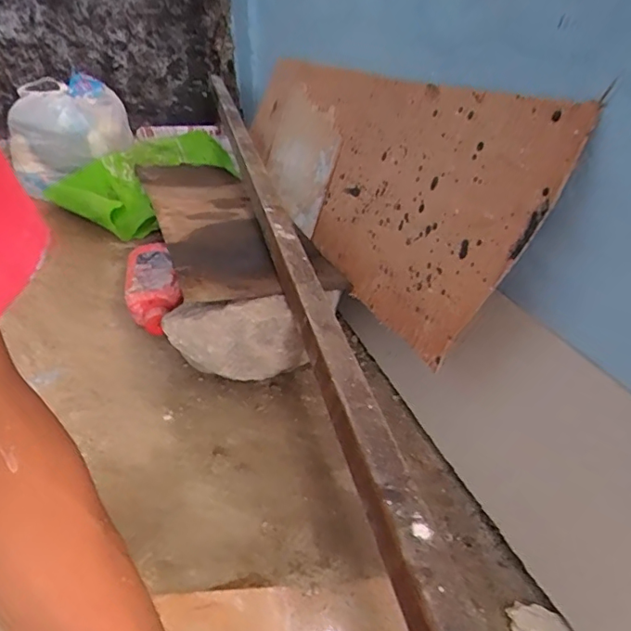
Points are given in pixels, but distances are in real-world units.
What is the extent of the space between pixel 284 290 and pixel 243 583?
33.4 cm

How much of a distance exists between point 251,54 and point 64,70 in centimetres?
53.9

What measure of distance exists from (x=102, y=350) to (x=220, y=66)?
3.835 ft

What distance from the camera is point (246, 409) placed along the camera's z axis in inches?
26.11

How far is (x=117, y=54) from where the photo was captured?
5.002 ft

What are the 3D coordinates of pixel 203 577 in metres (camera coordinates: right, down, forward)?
(-0.099, 0.233, 0.470)

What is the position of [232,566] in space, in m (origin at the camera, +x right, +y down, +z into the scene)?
(-0.075, 0.227, 0.479)

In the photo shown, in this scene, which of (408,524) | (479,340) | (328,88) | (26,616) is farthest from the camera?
(328,88)

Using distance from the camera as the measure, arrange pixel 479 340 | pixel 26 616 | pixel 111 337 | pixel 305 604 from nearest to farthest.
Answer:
1. pixel 26 616
2. pixel 305 604
3. pixel 479 340
4. pixel 111 337

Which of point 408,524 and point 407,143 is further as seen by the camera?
point 407,143

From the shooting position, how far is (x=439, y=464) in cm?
58.4

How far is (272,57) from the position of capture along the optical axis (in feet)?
4.475

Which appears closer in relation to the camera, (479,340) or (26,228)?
(26,228)

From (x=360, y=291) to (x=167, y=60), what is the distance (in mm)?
1267

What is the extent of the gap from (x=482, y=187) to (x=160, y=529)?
1.479 feet

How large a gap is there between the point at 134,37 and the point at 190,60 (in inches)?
6.58

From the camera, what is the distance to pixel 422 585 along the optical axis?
333 millimetres

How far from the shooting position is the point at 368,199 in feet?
2.334

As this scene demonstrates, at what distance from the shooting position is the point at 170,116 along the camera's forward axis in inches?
64.61

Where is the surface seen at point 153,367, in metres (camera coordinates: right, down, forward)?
(-0.225, 0.073, 0.736)

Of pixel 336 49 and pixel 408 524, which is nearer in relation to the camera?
pixel 408 524

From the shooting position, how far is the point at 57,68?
4.918ft

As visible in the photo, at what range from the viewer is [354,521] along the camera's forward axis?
0.521 m
